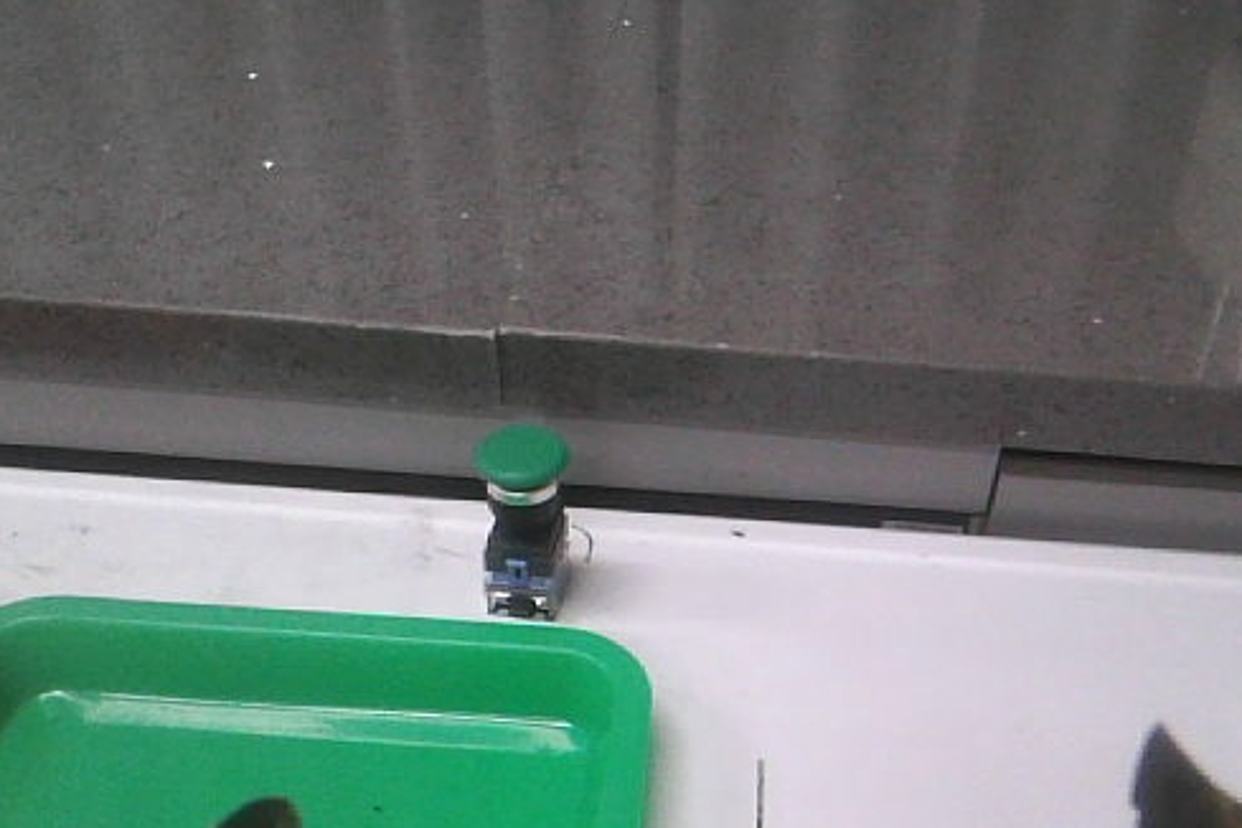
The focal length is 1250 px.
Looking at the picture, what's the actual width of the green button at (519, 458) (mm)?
38 millimeters
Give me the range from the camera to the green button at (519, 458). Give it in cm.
49 centimeters
